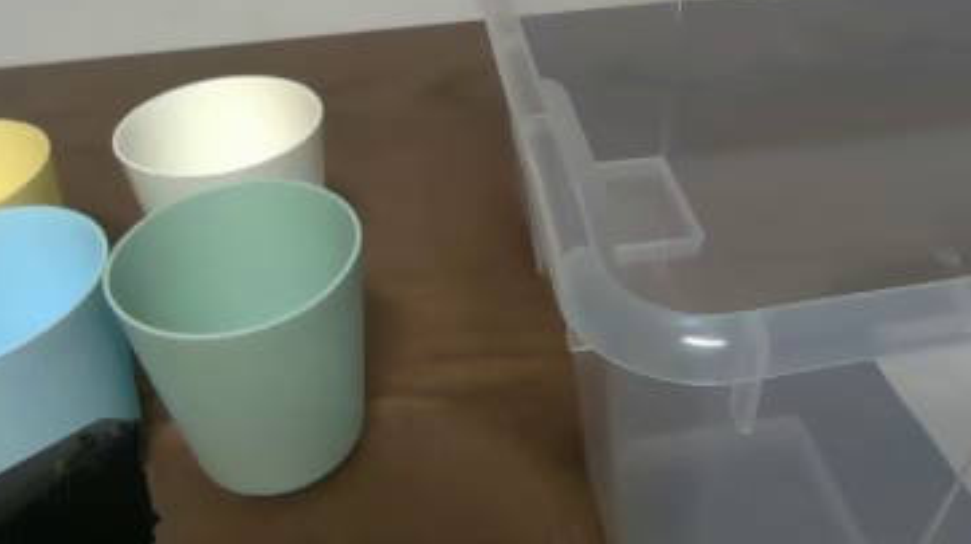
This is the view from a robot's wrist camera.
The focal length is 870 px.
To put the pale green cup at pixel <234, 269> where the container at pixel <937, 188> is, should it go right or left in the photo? right
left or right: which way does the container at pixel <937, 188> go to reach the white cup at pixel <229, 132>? left
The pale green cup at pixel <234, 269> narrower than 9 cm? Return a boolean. true
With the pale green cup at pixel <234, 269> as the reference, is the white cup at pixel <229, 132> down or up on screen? up
